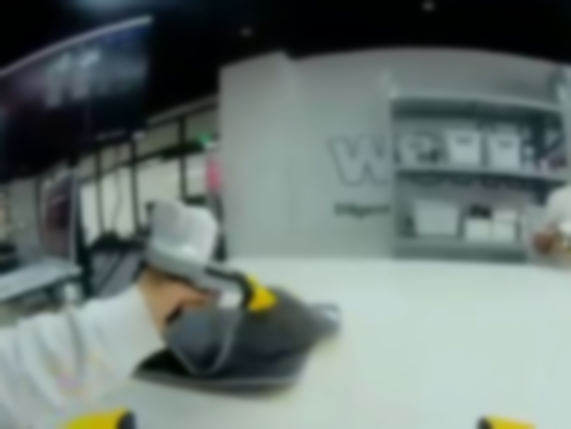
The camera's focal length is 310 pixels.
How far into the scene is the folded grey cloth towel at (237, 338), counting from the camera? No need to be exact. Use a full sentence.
From where the picture was taken, the folded grey cloth towel at (237, 338) is about 394 millimetres away.
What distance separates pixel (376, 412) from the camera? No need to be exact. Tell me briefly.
The distance from the camera to pixel (376, 412) is 286 millimetres.
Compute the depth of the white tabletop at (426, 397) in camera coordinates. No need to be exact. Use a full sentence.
The white tabletop at (426, 397) has a depth from the camera of 298 millimetres.
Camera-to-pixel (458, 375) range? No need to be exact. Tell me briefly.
Pixel (458, 375) has a depth from the camera of 334 millimetres.
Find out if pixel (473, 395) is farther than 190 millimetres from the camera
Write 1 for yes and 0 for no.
1
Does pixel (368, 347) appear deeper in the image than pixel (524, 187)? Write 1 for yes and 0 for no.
0
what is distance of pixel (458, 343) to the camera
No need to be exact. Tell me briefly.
The distance between the lens and pixel (458, 343) is 431 millimetres.
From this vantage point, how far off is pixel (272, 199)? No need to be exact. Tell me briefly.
In camera coordinates, pixel (272, 199) has a depth of 3016 millimetres.
